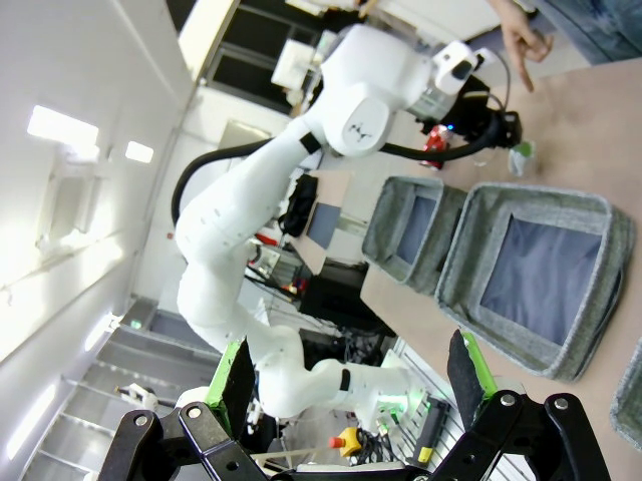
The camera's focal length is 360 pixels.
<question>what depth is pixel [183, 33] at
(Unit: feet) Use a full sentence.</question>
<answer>Measured from the camera, pixel [183, 33] is 14.2 ft away.</answer>
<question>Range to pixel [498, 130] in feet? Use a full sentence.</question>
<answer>Pixel [498, 130] is at a depth of 1.5 ft.</answer>
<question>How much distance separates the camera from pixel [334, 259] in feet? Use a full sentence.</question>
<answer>The camera sees pixel [334, 259] at a depth of 7.1 ft.</answer>
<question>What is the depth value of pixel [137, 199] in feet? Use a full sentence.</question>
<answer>Relative to the camera, pixel [137, 199] sits at a depth of 15.6 ft.</answer>
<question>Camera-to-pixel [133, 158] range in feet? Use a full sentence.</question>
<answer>Pixel [133, 158] lies at roughly 13.4 ft from the camera.</answer>
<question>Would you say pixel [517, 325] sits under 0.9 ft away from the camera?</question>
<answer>no</answer>
